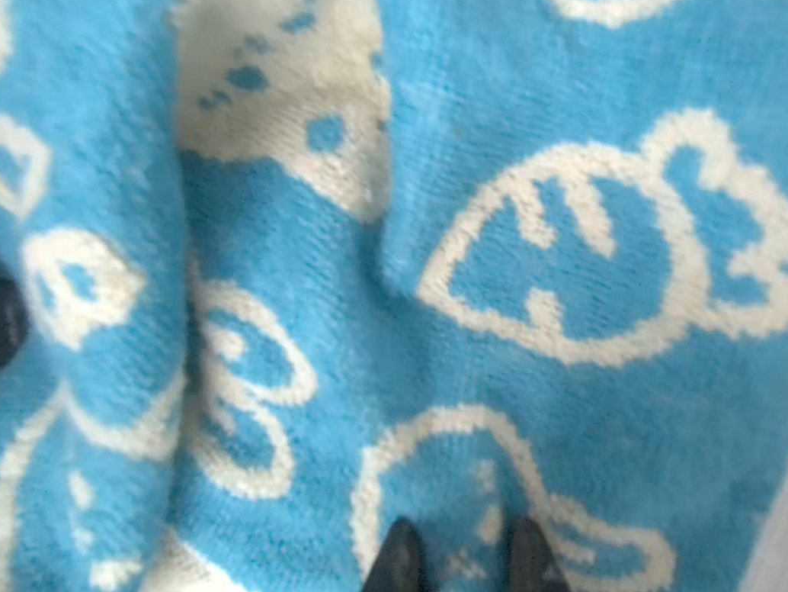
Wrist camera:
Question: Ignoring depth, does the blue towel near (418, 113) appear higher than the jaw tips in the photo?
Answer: yes

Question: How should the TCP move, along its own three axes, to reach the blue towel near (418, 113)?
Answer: left by 5 millimeters, up by 69 millimeters, forward by 19 millimeters

